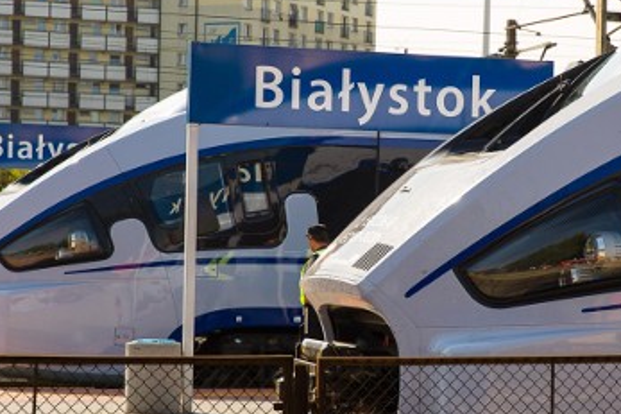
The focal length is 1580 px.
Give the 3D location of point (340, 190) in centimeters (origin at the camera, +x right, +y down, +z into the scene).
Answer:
(31, -16, 1615)

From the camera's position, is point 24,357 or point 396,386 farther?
point 396,386

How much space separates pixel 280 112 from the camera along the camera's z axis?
12874 millimetres

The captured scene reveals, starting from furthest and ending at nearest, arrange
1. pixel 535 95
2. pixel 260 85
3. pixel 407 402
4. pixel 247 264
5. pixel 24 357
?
pixel 247 264, pixel 260 85, pixel 535 95, pixel 407 402, pixel 24 357

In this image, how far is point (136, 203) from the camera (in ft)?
52.8

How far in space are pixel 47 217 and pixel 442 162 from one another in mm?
7474

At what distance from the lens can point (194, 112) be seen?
1283cm

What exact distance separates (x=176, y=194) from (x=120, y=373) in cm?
192

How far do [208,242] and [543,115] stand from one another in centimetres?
738

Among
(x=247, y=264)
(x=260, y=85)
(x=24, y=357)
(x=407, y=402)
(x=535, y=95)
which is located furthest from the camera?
(x=247, y=264)

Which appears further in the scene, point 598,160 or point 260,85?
point 260,85

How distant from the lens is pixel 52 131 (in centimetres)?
2465

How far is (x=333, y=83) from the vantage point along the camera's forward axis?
1287 cm

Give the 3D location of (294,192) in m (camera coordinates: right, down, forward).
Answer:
(-0.16, -0.15, 16.07)

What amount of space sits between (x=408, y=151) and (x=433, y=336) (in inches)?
324

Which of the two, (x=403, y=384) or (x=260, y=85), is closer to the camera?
(x=403, y=384)

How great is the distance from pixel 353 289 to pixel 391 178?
25.6 ft

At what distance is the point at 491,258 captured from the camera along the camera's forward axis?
8.22 m

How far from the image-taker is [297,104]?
12.9 m

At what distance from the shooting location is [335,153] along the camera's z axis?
16123mm

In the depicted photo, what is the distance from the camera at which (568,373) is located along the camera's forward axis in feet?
26.3

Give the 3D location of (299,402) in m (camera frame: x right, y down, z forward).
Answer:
(-0.05, 0.89, 7.18)

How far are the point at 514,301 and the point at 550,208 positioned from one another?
52cm
